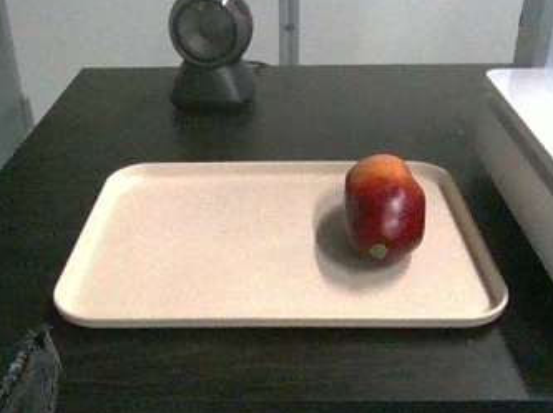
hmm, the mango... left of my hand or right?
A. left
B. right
B
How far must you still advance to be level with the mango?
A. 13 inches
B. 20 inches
A
